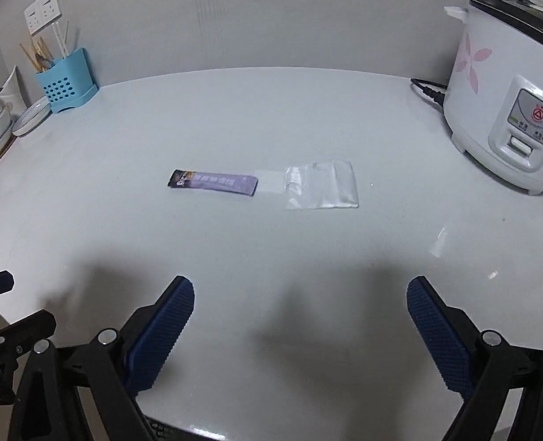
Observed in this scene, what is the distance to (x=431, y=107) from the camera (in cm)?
35.8

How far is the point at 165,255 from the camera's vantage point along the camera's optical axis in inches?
9.85

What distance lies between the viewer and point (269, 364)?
18.7 centimetres

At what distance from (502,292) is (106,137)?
22.84 inches

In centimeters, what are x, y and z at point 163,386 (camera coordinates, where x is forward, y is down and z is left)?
(18.0, 13.4, 9.1)

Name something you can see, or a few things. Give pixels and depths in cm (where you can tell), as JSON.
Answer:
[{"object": "purple wrapper", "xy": [213, 181], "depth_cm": 29.2}, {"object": "clear plastic bag", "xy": [322, 185]}, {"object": "white tabletop", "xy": [296, 103], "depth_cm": 37.7}, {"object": "rice cooker", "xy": [531, 94]}]

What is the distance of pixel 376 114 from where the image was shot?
35.0 cm

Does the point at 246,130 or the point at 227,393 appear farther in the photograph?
the point at 246,130

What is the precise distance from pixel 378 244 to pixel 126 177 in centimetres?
31.3

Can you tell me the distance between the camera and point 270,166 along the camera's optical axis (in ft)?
0.998

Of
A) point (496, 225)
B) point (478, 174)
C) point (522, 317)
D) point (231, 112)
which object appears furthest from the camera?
point (231, 112)

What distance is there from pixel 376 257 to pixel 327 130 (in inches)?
7.30

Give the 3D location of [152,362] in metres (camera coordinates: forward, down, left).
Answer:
(0.073, 0.046, 0.039)

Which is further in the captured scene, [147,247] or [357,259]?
[147,247]

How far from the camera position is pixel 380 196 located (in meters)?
0.265

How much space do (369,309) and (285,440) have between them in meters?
0.125

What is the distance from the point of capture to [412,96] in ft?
1.241

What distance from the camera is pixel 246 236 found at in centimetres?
25.4
